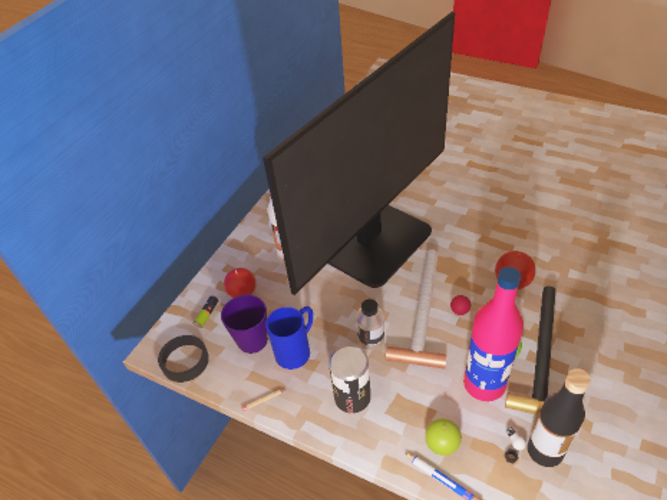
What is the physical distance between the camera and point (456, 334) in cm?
113.3

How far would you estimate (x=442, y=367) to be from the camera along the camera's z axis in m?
1.070

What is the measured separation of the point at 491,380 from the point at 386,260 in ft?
1.240

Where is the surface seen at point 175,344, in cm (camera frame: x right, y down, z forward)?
(-30.7, 18.5, 115.2)

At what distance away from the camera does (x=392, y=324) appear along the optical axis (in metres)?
1.160

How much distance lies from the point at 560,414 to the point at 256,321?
586 millimetres

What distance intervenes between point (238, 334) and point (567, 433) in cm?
57.2

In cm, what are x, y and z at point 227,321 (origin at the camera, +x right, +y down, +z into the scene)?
(-19.9, 13.6, 111.4)

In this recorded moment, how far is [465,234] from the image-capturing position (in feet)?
4.302

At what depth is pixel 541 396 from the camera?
3.289 ft

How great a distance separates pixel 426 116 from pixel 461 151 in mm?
306

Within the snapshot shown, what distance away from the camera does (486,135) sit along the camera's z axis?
60.79 inches

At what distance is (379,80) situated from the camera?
1.034 m

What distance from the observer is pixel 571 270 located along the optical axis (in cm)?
121.9
